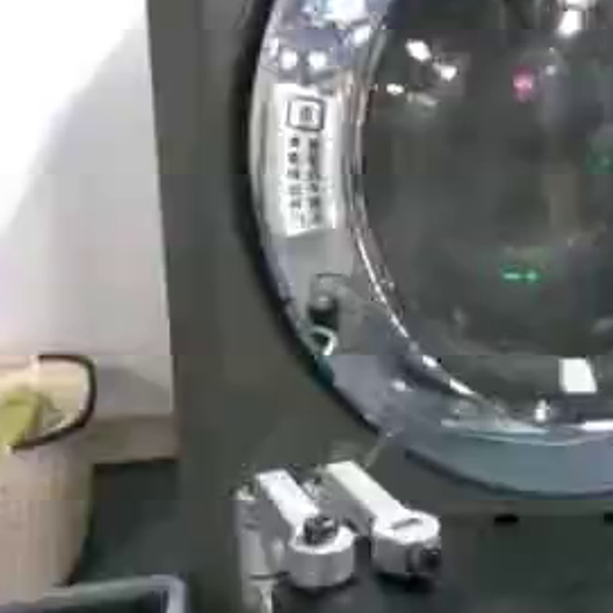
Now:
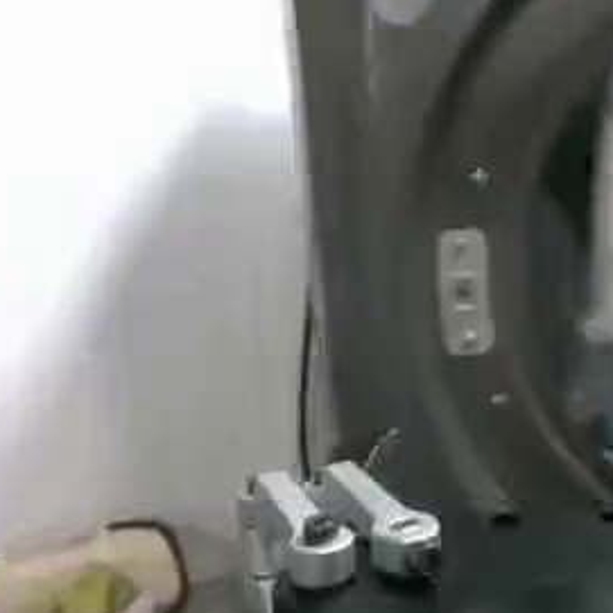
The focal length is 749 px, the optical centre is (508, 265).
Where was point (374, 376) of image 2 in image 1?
[196, 222]
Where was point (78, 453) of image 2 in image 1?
[16, 287]
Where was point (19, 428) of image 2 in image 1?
out of view
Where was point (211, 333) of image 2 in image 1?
[149, 189]
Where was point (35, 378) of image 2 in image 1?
out of view
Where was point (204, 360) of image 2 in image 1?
[141, 214]
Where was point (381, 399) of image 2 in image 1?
[201, 243]
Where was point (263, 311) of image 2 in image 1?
hidden
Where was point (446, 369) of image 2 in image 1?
[259, 223]
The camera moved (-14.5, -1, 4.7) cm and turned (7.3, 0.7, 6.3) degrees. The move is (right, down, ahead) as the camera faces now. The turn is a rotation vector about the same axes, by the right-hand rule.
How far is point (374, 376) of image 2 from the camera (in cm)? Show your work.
In image 1: (196, 222)
Lens distortion: small
With the camera's turn undone = (196, 222) rotated by (-7.3, -0.7, -6.3) degrees = (186, 353)
Parallax in x = 186 - 374 = -188 px
Pixels from centre = 186 - 508 = -322 px
Depth = (focal length * move right - pixels from centre * move ahead) / parallax = (749 * (-14.5) - (-322) * 4.7) / (-188) = (-10860.5 - (-1513.4)) / (-188) = -9347.1 / (-188) = 49.7 cm
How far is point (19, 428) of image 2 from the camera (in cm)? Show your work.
In image 1: out of view, so can't triangulate
Estimated depth ~ 111.8 cm
